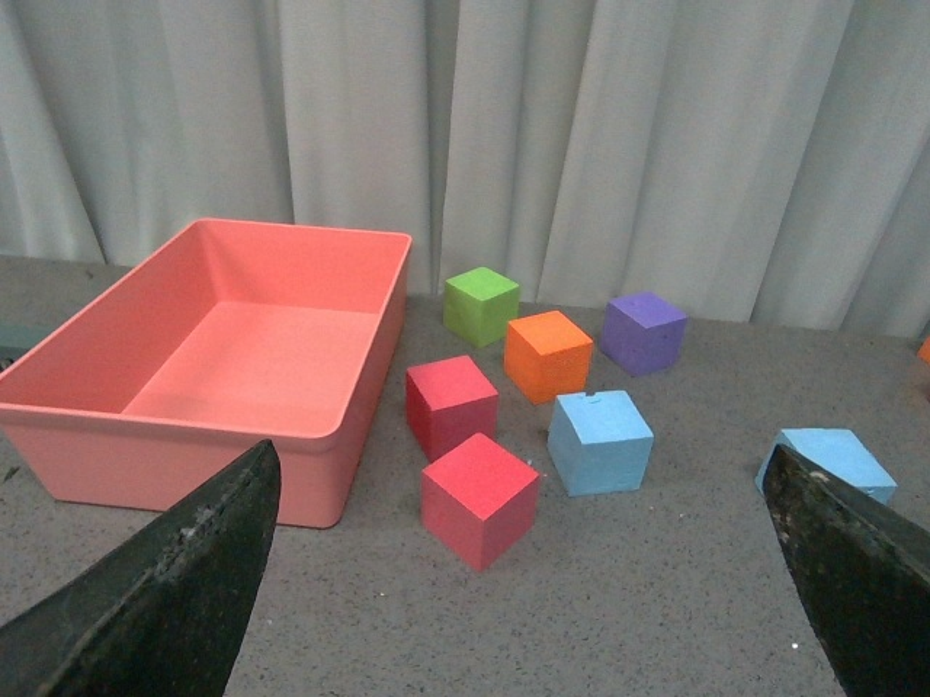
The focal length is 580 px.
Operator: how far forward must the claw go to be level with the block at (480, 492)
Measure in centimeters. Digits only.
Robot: 21.3
